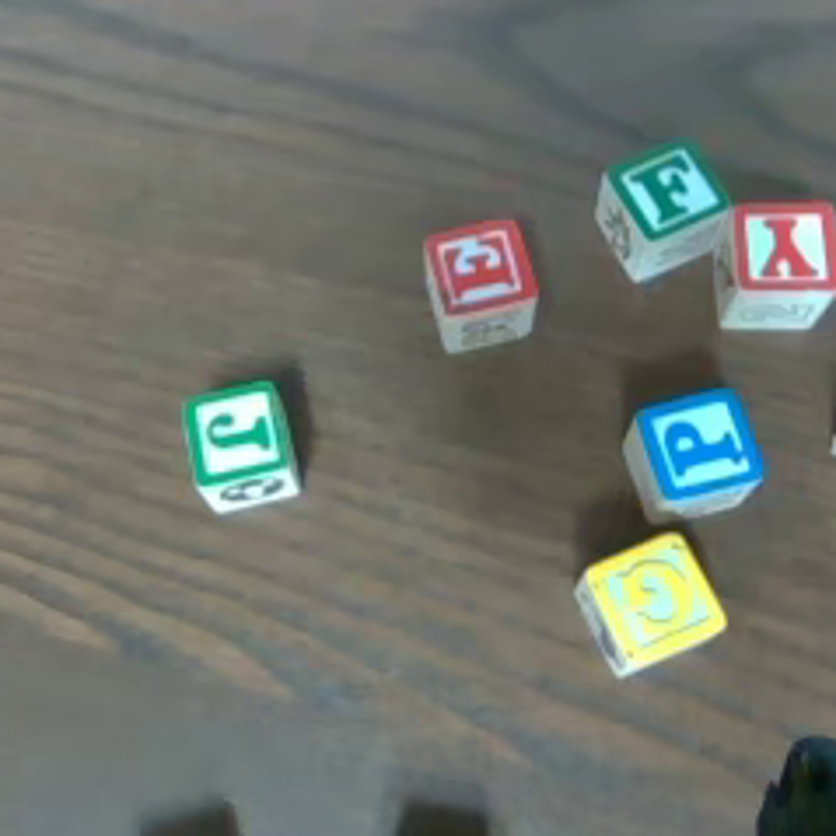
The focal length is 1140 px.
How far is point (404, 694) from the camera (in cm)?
35.2
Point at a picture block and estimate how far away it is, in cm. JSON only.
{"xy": [480, 281], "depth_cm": 36.0}
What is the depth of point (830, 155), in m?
0.39
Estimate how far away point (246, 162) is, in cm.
42.5
